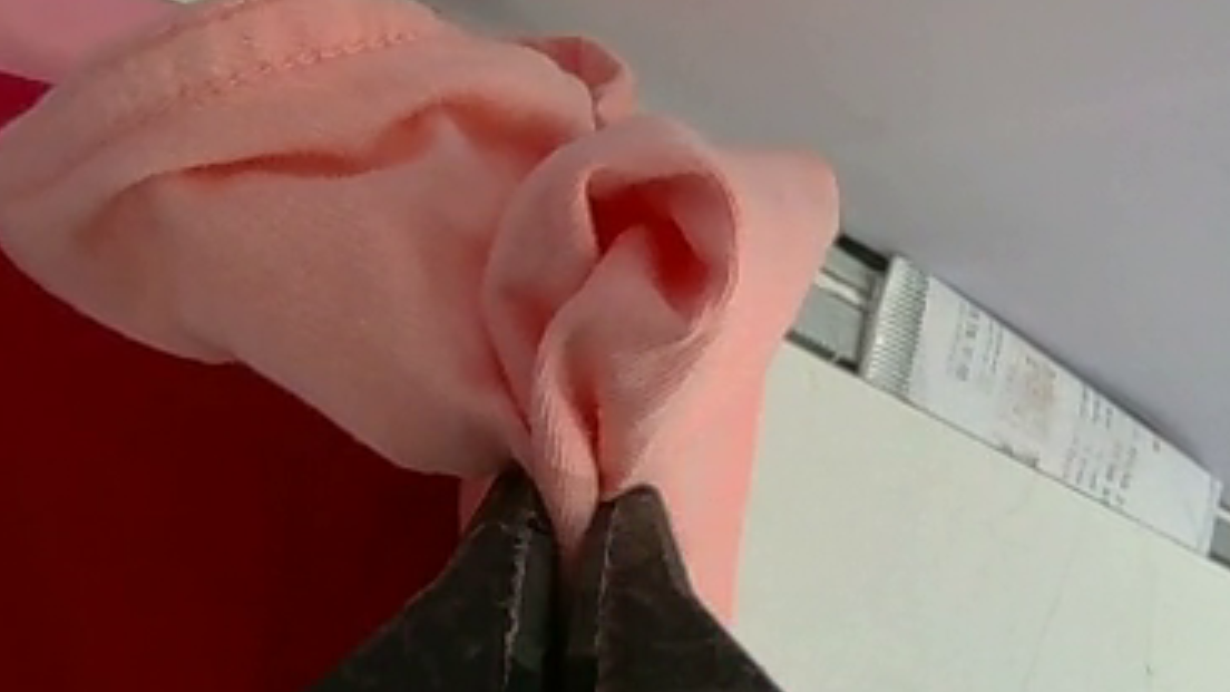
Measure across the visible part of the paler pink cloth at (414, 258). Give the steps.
True size ≈ 4.5 cm
Endpoints: (338, 419), (517, 45)
Size in the image = √((517 − 338)² + (419 − 45)²) = 415 px
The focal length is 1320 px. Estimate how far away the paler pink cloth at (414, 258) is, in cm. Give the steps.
Depth = focal length × true size / size in the image = 1320 × 4.5 / 415 = 14.3 cm
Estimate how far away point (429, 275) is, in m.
0.139
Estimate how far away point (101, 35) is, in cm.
26.6
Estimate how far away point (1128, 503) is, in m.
0.636
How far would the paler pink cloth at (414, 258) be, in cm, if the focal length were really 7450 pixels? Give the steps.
Depth = focal length × true size / size in the image = 7450 × 4.5 / 415 = 80.8 cm
